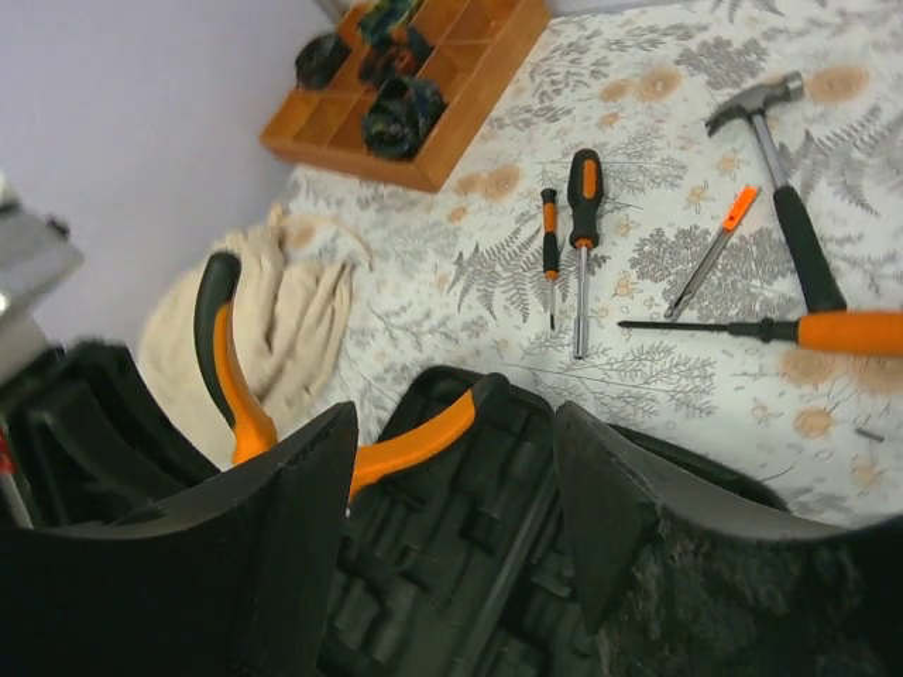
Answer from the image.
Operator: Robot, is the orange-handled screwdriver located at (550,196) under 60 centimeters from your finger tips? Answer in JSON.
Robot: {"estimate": true}
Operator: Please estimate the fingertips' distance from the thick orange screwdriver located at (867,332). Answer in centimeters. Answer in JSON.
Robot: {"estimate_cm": 29.7}
